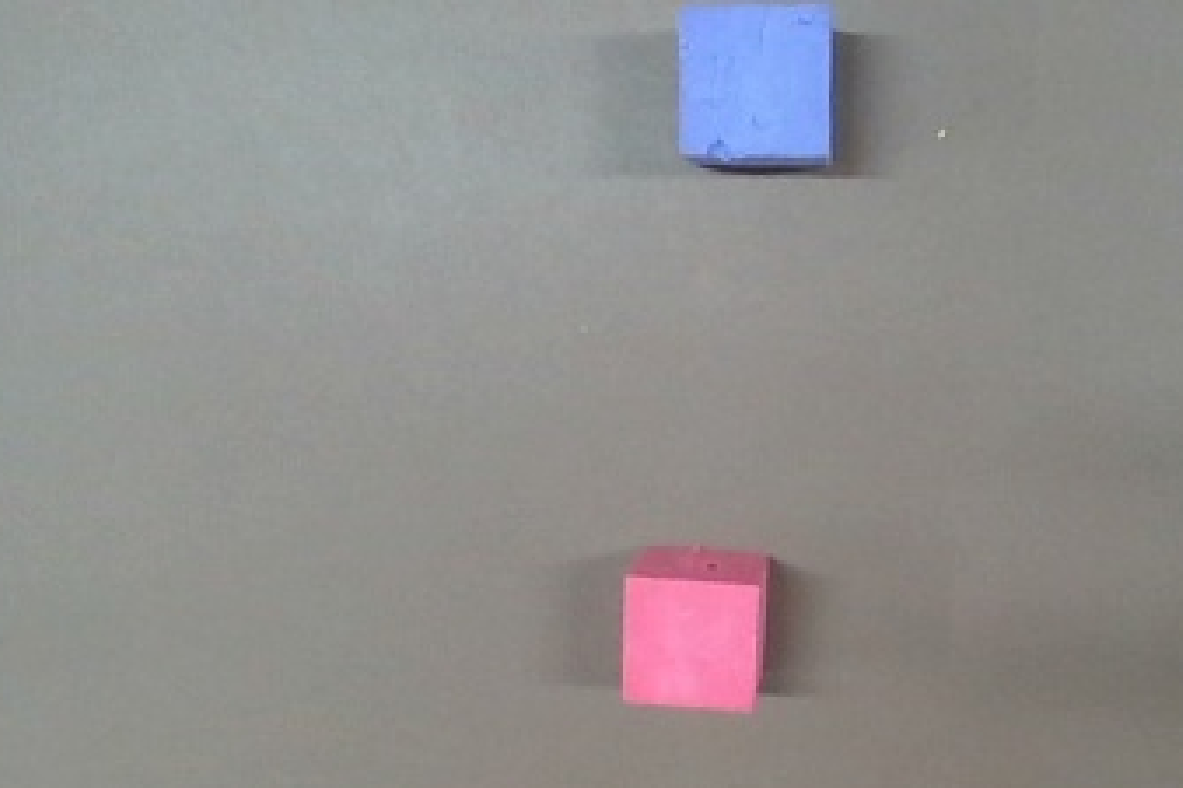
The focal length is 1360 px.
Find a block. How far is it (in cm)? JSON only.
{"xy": [750, 61], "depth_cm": 54.5}
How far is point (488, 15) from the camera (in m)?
0.604
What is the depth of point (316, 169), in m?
0.626
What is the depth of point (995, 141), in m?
0.600
